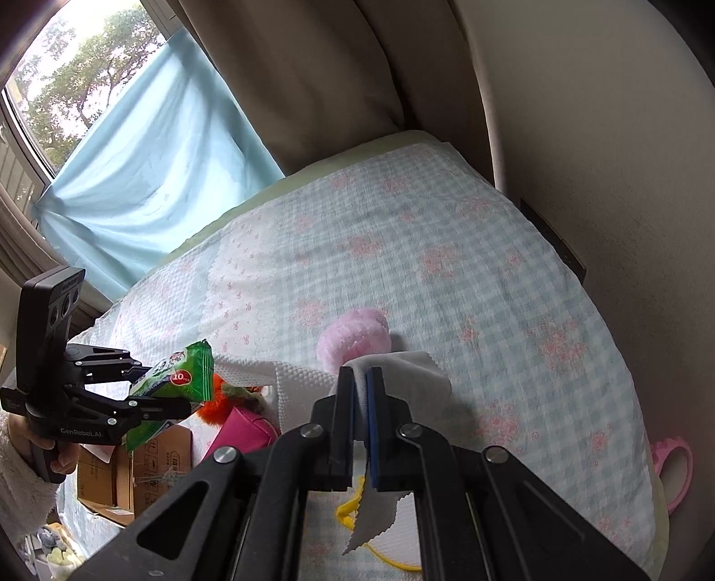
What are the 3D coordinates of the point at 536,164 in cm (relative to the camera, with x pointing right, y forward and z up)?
(36.1, 43.5, 26.1)

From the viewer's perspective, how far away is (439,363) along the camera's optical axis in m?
0.248

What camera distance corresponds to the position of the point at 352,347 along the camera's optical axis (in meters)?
0.242

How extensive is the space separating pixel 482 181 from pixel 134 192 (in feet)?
3.810

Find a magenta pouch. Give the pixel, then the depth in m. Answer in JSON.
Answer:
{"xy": [242, 433], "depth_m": 0.247}

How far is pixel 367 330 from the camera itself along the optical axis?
242 millimetres

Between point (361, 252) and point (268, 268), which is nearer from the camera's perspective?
point (361, 252)

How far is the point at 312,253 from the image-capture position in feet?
1.395

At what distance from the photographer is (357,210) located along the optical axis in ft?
1.461

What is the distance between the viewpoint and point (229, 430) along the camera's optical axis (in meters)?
0.250

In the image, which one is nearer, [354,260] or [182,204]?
[354,260]

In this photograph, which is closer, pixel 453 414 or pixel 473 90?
pixel 453 414

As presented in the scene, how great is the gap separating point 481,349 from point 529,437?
0.317 feet

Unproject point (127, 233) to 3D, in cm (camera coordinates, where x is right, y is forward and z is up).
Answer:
(-100.9, 89.1, 26.9)

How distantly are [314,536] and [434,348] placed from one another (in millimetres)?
227

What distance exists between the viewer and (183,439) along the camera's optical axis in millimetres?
299

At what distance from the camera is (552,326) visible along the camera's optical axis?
0.219 meters

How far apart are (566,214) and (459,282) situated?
0.333 metres

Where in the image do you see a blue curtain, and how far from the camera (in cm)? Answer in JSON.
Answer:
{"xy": [145, 178], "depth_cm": 75.4}

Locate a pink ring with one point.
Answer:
[674,466]

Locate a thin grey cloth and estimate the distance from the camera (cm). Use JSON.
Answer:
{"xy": [402, 377], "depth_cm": 14.6}
